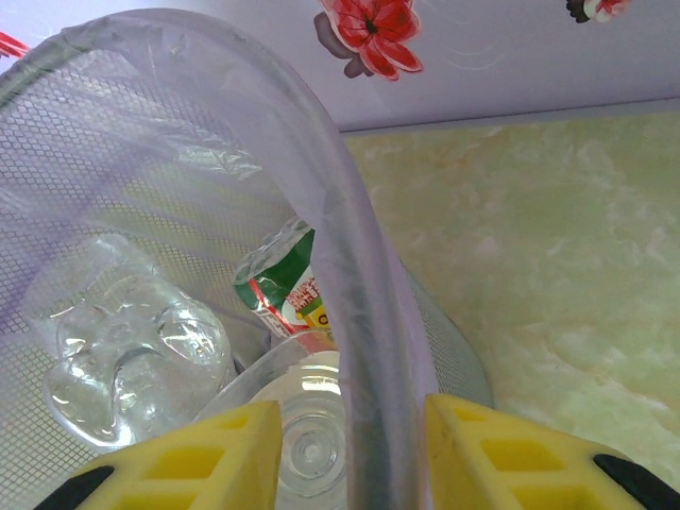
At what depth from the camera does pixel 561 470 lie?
6.0 centimetres

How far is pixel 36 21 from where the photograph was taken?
0.400m

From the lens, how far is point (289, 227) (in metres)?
0.213

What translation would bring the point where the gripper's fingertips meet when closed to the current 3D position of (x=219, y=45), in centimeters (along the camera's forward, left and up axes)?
(2.5, 3.7, 9.7)

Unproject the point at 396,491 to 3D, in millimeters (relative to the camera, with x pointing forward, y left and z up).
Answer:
(78, -10, -45)

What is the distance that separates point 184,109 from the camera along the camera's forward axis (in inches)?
7.01

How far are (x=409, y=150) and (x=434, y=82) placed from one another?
6.5cm

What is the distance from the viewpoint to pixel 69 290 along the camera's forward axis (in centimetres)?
23.3

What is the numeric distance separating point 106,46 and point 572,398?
324 mm

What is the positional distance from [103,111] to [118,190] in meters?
0.050

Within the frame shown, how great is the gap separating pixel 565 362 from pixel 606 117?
19.7 centimetres

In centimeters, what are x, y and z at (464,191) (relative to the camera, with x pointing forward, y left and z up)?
(36.2, -10.7, 5.6)

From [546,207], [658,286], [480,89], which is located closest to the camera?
[658,286]

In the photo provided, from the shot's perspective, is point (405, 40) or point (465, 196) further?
point (465, 196)

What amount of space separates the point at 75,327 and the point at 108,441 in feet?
0.217

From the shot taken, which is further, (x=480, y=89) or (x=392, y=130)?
(x=392, y=130)

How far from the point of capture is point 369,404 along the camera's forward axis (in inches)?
3.20

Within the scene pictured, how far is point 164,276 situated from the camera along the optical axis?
0.243 m

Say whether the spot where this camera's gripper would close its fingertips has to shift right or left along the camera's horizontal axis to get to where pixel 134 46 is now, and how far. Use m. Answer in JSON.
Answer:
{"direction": "left", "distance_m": 0.073}

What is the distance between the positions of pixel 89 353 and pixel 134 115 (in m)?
0.134

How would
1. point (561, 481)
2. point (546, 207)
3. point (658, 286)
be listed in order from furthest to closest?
point (546, 207) → point (658, 286) → point (561, 481)

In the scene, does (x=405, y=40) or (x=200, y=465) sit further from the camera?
(x=405, y=40)

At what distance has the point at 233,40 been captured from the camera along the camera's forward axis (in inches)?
4.56

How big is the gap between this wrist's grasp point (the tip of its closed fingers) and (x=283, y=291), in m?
0.117

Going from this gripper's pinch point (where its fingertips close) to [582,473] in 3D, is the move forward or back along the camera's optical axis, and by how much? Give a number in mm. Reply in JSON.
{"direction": "back", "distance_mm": 34}

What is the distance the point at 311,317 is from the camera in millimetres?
205

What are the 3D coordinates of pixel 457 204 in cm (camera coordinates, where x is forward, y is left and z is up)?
(36.1, -10.0, 4.5)
